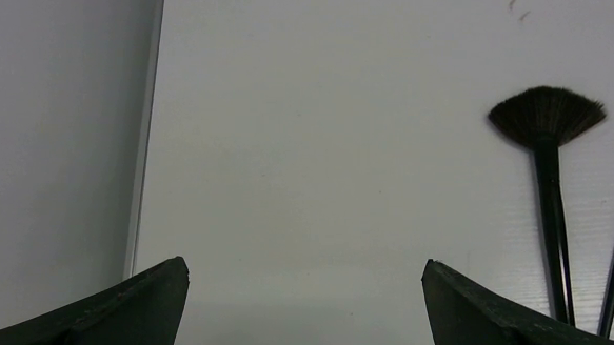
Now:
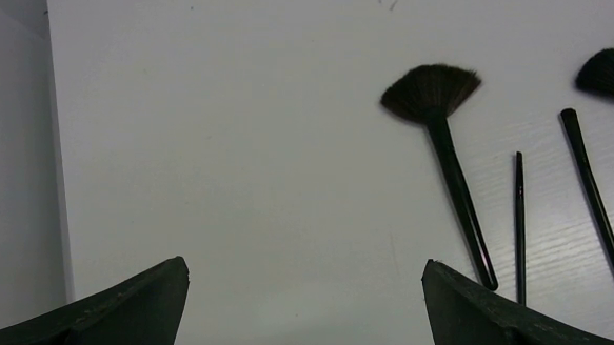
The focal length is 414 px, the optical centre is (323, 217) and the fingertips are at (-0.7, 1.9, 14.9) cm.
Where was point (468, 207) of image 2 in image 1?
[560, 247]
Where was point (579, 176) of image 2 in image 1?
out of view
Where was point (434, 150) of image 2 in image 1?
[536, 179]
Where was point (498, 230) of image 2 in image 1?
[589, 280]
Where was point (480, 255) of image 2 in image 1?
[563, 299]
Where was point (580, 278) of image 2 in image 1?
out of view
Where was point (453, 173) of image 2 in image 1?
[552, 207]
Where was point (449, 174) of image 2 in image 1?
[546, 207]
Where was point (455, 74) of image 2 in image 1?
[579, 102]
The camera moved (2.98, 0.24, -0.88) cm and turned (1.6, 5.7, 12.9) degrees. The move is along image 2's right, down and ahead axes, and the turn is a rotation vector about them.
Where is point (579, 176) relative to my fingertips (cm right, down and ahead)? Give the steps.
Same point in image 1: out of view, so can't triangulate
Depth by eye ≈ 30.5 cm
Right of the camera ≈ 19.1 cm
Down from the camera ≈ -3.1 cm
Offset = (right, down, depth) - fingertips = (19.1, -3.1, 30.5) - (-0.7, 1.9, 14.9) = (19.8, -5.0, 15.6) cm
Between the fingers? no
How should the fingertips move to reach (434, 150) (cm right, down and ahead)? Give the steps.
Same point in image 1: (536, 179)
Lens distortion: small
With the camera's turn undone = (536, 179) rotated by (-1.6, -5.7, -12.9) degrees = (474, 152)
Disparity in x = 474 - 434 = 40 px
Pixels from centre = 474 - 323 = 151 px
Depth = (focal length · move right - pixels from centre · move ahead) / disparity = (414 · 2.98 - 151 · (-0.88)) / 40 = (1233.72 - (-132.88)) / 40 = 1366.6 / 40 = 34.2 cm
Right of the camera = (x - centre x) · depth / focal length = (434 - 323) · 34.2 / 414 = 9.2 cm
Down from the camera = (y - centre y) · depth / focal length = (150 - 217) · 34.2 / 414 = -5.5 cm
Offset = (right, down, depth) - fingertips = (9.2, -5.5, 34.2) - (-0.7, 1.9, 14.9) = (9.9, -7.4, 19.3) cm
Between the fingers? no
